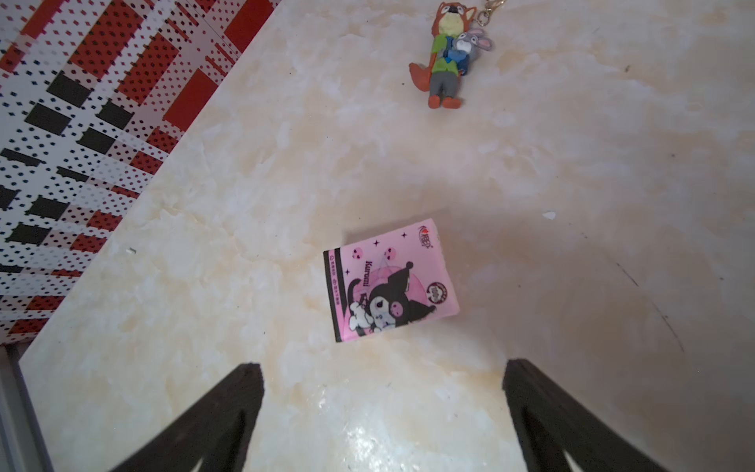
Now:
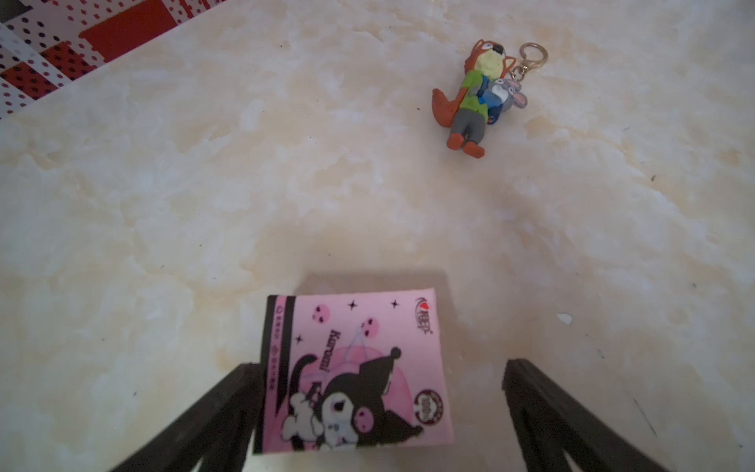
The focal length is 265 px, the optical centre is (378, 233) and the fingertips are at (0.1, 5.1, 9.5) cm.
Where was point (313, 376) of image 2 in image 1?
[361, 291]
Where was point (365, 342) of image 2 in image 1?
[389, 263]
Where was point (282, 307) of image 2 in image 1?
[333, 256]
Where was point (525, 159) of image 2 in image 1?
[500, 94]
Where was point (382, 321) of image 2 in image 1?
[397, 248]
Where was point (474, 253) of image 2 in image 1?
[467, 186]
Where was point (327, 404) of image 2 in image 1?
[372, 305]
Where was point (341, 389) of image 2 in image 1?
[379, 294]
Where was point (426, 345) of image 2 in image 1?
[430, 256]
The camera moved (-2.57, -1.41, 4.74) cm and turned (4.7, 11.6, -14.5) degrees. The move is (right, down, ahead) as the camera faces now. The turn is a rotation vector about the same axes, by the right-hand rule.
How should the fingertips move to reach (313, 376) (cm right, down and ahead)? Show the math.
Match in image 1: (361, 291)
Lens distortion: small
Without the rotation = (361, 291) rotated by (-4.7, -11.6, 14.5) degrees = (287, 303)
Disparity in y = 303 - 376 = -73 px
Pixels from centre = 303 - 233 = 70 px
Depth = (focal length · move down - pixels from centre · move ahead) / disparity = (265 · (-1.41) - 70 · 4.74) / (-73) = (-373.65 - 331.8) / (-73) = -705.45 / (-73) = 9.7 cm
Right of the camera ≈ -2.4 cm
Down from the camera ≈ 4.9 cm
Offset = (right, down, depth) - fingertips = (-2.4, 4.9, 9.7) - (0.1, 5.1, 9.5) = (-2.5, -0.2, 0.2) cm
Would the fingertips close on that exact spot? maybe
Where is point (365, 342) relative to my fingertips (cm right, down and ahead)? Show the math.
Match in image 1: (389, 263)
Lens distortion: small
Without the rotation = (389, 263) rotated by (-4.7, -11.6, 14.5) degrees = (324, 281)
Disparity in y = 281 - 342 = -61 px
Pixels from centre = 281 - 233 = 48 px
Depth = (focal length · move down - pixels from centre · move ahead) / disparity = (265 · (-1.41) - 48 · 4.74) / (-61) = (-373.65 - 227.52) / (-61) = -601.17 / (-61) = 9.9 cm
Right of the camera ≈ -0.5 cm
Down from the camera ≈ 3.8 cm
Offset = (right, down, depth) - fingertips = (-0.5, 3.8, 9.9) - (0.1, 5.1, 9.5) = (-0.6, -1.3, 0.4) cm
Would the fingertips close on that exact spot? maybe
